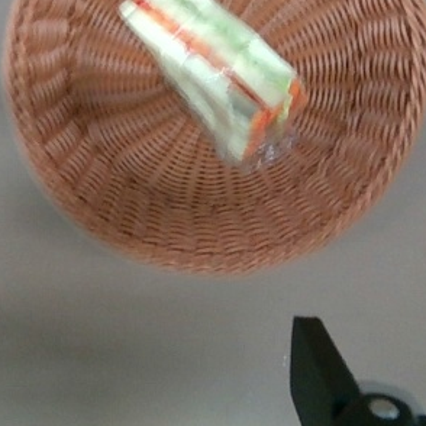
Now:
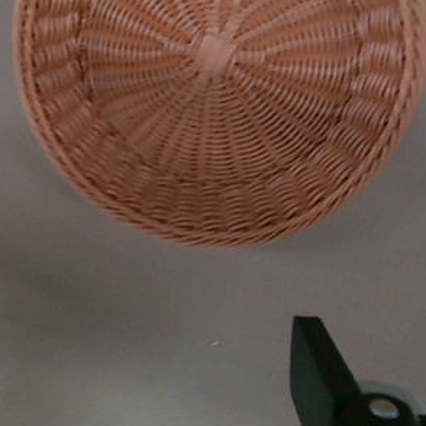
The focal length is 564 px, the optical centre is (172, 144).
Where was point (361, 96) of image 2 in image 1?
[371, 77]
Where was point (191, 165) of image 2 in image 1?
[220, 189]
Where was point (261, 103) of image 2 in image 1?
hidden
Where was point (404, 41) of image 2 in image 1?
[405, 12]
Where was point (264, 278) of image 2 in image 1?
[318, 280]
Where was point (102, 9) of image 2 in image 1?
[89, 59]
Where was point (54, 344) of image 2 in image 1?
[122, 409]
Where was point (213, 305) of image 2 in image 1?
[274, 321]
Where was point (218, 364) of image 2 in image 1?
hidden
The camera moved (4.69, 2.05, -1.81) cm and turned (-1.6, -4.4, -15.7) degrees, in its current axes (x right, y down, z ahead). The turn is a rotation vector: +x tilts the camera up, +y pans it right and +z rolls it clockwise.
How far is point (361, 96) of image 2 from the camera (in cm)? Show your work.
In image 1: (371, 77)
Lens distortion: small
Corrected for the turn = (371, 77) rotated by (1.6, 4.4, 15.7) degrees = (435, 123)
Shift in x = 435 - 361 = 74 px
Pixels from centre = 435 - 172 = 263 px
Depth = (focal length · move right - pixels from centre · move ahead) / shift = (564 · 4.69 - 263 · (-1.81)) / 74 = (2645.16 - (-476.03)) / 74 = 3121.19 / 74 = 42.2 cm
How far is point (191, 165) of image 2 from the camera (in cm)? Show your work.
In image 1: (220, 189)
Lens distortion: small
Corrected for the turn = (220, 189) rotated by (1.6, 4.4, 15.7) degrees = (251, 191)
Shift in x = 251 - 191 = 60 px
Pixels from centre = 251 - 172 = 79 px
Depth = (focal length · move right - pixels from centre · move ahead) / shift = (564 · 4.69 - 79 · (-1.81)) / 60 = (2645.16 - (-142.99)) / 60 = 2788.15 / 60 = 46.5 cm
